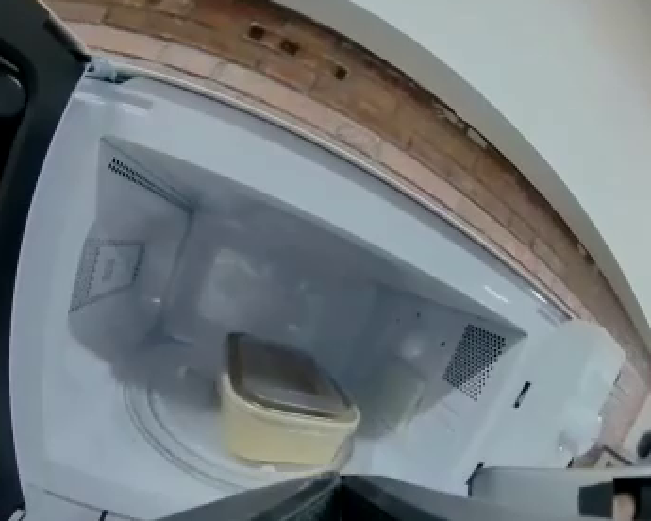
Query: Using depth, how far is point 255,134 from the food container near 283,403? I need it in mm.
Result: Straight line: 169 millimetres.
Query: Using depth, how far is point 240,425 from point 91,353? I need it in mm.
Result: Straight line: 142 millimetres.
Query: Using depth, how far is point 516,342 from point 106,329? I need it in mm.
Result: Straight line: 351 millimetres.
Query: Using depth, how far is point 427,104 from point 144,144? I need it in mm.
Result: Straight line: 706 millimetres.
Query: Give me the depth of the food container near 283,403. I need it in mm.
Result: I'd estimate 186 millimetres.
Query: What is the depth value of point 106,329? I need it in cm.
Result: Roughly 22.3 centimetres.
